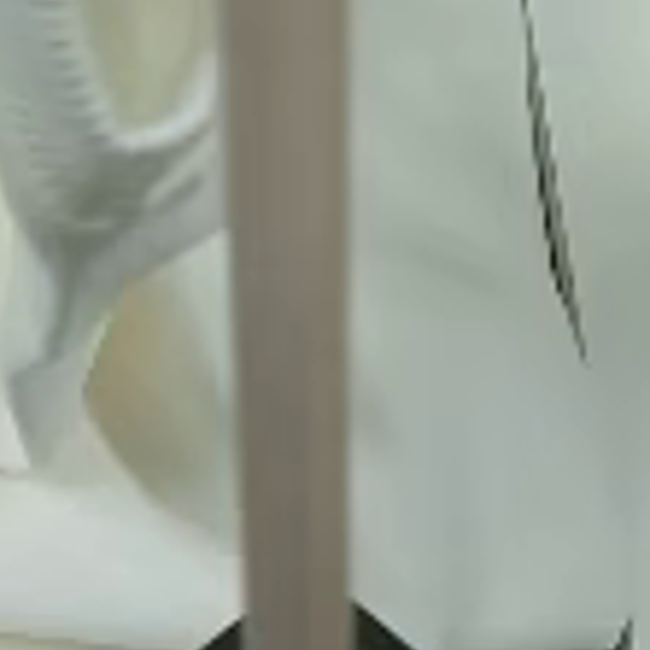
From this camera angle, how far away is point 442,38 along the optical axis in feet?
1.088

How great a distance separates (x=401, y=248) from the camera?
0.315 metres

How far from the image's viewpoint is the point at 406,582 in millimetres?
295

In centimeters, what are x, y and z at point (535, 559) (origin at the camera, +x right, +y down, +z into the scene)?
(4.7, 5.2, 31.1)

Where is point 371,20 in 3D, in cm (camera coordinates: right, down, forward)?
(1.0, -6.8, 32.3)

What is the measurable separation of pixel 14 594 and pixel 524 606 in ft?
0.375

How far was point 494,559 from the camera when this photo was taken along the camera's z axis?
306mm

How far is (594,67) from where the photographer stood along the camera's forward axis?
359 millimetres

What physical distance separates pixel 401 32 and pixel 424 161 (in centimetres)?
3.0

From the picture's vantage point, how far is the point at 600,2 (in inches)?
14.30

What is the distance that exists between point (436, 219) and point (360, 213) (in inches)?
0.76

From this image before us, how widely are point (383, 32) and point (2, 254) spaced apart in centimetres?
10.6

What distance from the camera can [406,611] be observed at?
0.964 ft

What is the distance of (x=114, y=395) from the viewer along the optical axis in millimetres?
276

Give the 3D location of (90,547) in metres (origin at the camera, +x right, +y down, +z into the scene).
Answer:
(-0.045, 0.043, 0.266)

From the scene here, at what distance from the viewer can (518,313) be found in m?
0.326

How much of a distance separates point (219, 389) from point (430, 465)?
0.164 ft

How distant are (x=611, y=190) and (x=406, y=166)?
61 mm
